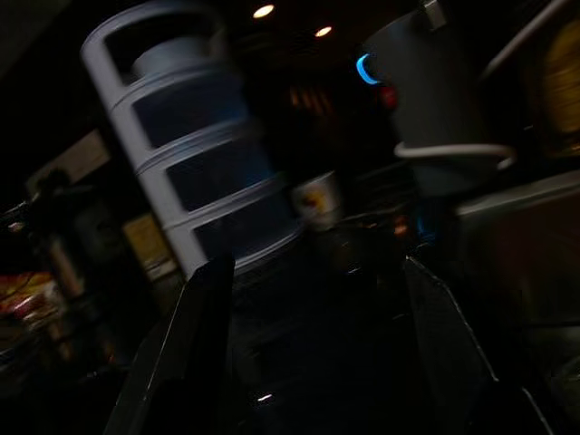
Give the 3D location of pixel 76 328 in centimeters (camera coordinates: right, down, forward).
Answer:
(-38.1, 21.0, 65.4)

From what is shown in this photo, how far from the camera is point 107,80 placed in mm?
542

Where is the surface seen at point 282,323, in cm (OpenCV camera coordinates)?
(-0.7, 10.2, 33.3)

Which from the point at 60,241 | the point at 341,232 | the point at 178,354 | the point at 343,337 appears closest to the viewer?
the point at 178,354

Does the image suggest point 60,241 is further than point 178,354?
Yes

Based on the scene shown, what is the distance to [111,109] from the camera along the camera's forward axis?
1.838ft

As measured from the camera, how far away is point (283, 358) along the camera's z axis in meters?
0.27

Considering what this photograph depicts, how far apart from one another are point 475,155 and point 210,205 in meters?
0.37

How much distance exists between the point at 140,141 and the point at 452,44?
0.45 metres

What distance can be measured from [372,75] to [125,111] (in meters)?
0.36

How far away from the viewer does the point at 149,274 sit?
0.82 meters

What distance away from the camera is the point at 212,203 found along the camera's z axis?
0.55m

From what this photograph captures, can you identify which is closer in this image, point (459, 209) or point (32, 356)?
point (459, 209)

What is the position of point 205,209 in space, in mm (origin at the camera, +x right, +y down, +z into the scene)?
(-127, -2, 553)

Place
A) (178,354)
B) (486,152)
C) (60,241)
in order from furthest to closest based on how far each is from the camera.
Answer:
1. (60,241)
2. (486,152)
3. (178,354)

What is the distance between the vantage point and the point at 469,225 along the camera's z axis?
0.45 metres

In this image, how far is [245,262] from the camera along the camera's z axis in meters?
0.56

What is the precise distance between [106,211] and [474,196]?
716mm

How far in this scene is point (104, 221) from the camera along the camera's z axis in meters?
0.78

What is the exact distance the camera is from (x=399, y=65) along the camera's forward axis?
466 mm

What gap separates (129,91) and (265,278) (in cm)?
33.7

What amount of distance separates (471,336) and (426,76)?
449mm

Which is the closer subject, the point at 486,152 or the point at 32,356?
the point at 486,152
